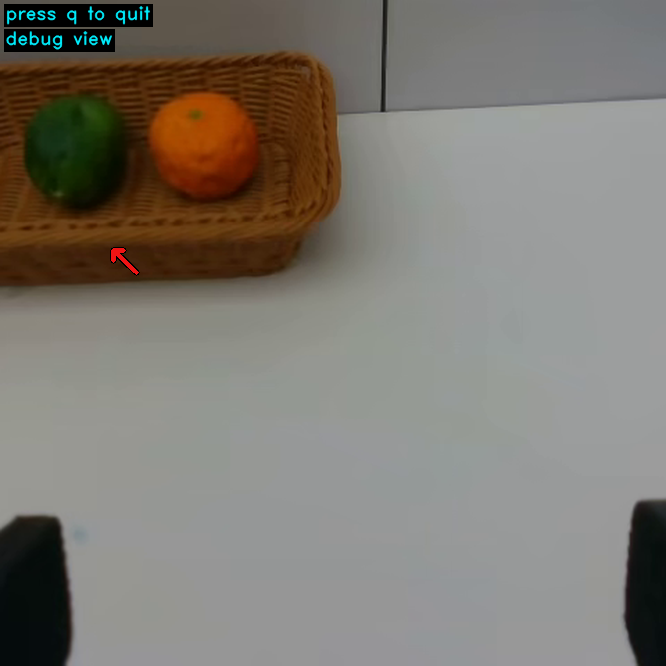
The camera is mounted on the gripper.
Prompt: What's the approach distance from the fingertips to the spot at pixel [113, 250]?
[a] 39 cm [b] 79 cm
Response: a

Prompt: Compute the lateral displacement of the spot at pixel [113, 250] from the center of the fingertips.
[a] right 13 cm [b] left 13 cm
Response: b

